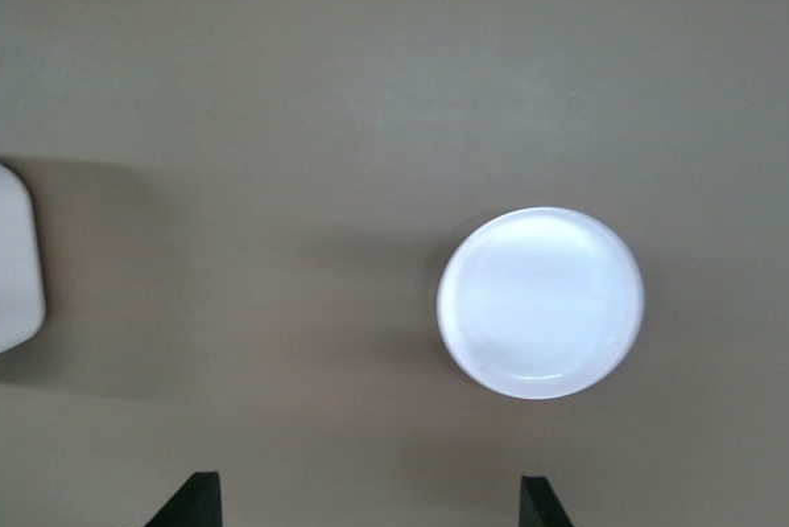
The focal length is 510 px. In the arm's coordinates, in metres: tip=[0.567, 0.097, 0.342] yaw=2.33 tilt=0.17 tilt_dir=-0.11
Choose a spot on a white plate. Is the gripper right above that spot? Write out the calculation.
White plate: pixel (540, 305)
Spot straight below the gripper: (440, 287)
Error right in the image ≈ 0.095 m
Error up in the image ≈ -0.019 m
Image right, in the arm's axes = (cos(yaw), sin(yaw)) = (cos(2.33), sin(2.33)) = (-0.688, 0.725)
Image up, in the arm's axes = (-sin(yaw), cos(yaw)) = (-0.725, -0.688)
Move = error right × image right + error up × image up = 0.095 × (-0.688, 0.725) + (-0.019) × (-0.725, -0.688) = (-0.052, 0.082) m
New position = tip + move = (0.567, 0.097) + (-0.052, 0.082) = (0.515, 0.179) m
Length of the move = √((-0.052)² + 0.082²) = 0.097 m
Lined up (within 0.02 m)? 0.097 ≥ 0.02, so no
